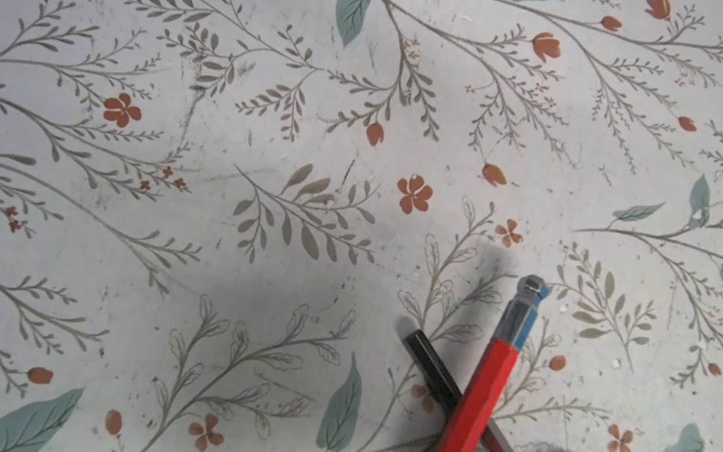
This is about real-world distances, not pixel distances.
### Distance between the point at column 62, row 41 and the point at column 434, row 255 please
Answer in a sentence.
The segment joining the point at column 62, row 41 and the point at column 434, row 255 has a length of 180 millimetres.

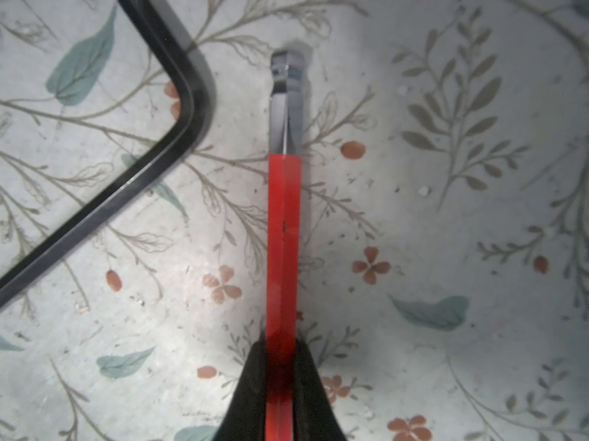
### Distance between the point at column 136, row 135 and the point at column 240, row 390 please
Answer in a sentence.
The segment joining the point at column 136, row 135 and the point at column 240, row 390 has a length of 83 millimetres.

